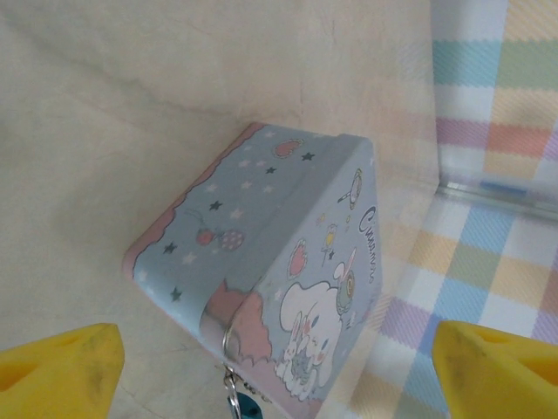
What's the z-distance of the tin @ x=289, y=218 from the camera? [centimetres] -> 14.8 cm
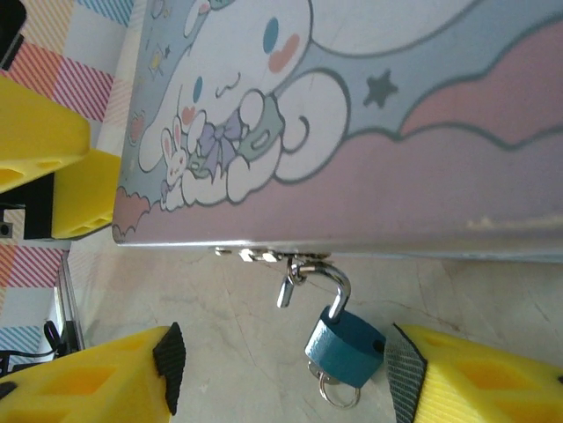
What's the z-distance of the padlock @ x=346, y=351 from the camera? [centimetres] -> 11.5 cm
